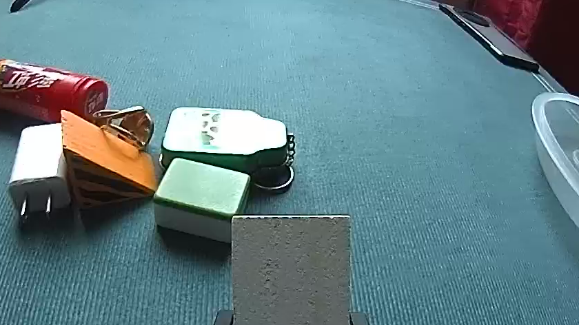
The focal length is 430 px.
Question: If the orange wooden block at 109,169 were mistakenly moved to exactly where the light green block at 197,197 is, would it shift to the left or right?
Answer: right

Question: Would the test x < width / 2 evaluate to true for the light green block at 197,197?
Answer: yes

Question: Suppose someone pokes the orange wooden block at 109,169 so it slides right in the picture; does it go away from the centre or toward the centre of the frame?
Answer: toward the centre

